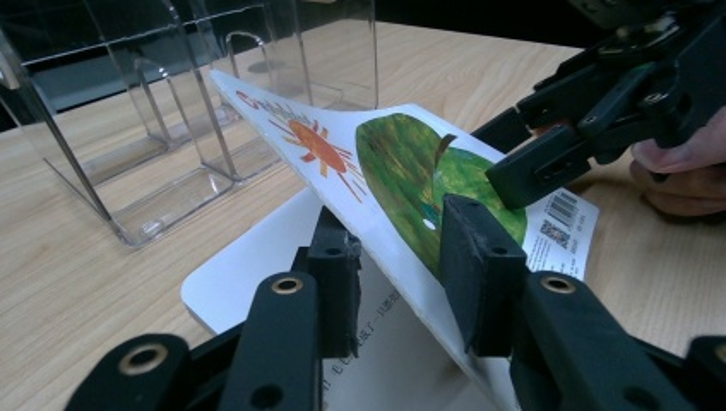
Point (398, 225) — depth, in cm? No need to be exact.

12

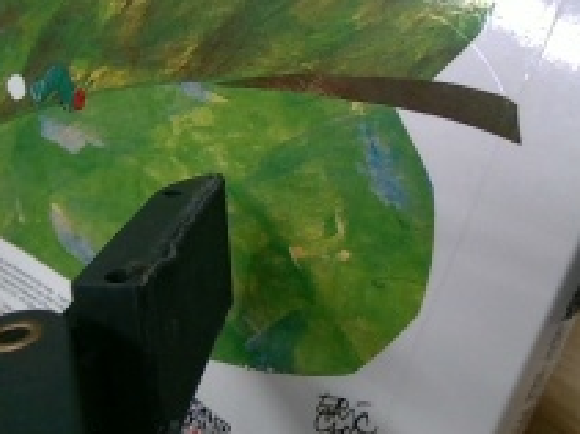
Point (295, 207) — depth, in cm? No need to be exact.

9

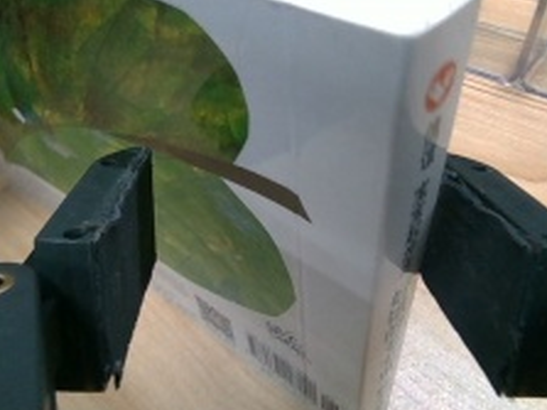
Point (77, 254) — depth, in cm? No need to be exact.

7

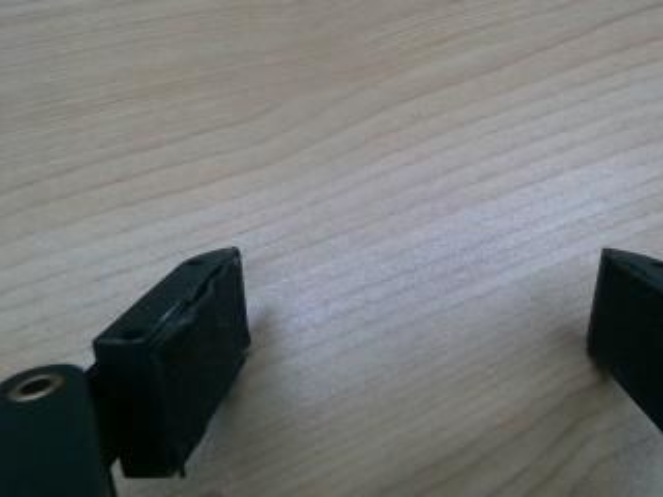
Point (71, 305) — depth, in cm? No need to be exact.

11

